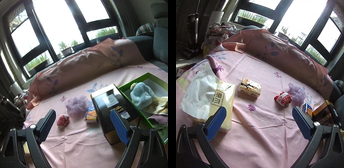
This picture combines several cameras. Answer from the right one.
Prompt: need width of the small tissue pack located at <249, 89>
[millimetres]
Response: 52 millimeters

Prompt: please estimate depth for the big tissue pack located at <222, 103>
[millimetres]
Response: 147 millimeters

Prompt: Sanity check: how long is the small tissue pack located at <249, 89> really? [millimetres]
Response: 74 millimeters

